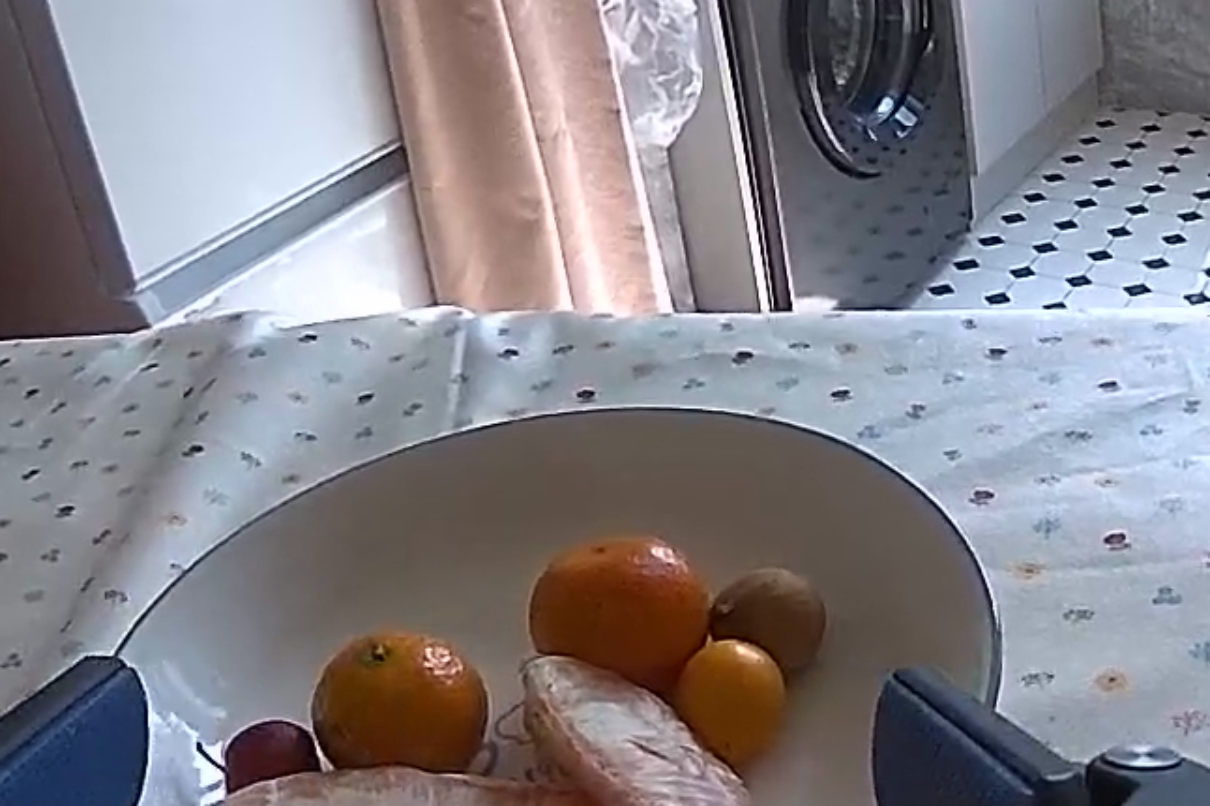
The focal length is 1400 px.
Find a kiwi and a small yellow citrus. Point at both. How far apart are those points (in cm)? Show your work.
Kiwi: pixel (768, 613), depth ≈ 31.6 cm
Small yellow citrus: pixel (729, 698), depth ≈ 29.9 cm
Difference across the image ≈ 1.9 cm
Depth difference = 31.6 − 29.9 = 1.7 cm
Straight-line distance = √(difference across the image² + depth difference²) = √(1.9² + 1.7²) = 2.5 cm
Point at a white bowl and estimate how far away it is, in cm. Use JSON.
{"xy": [948, 589], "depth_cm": 29.7}
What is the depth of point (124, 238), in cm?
112.4
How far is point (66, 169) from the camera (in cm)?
111.4
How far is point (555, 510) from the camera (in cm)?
38.2
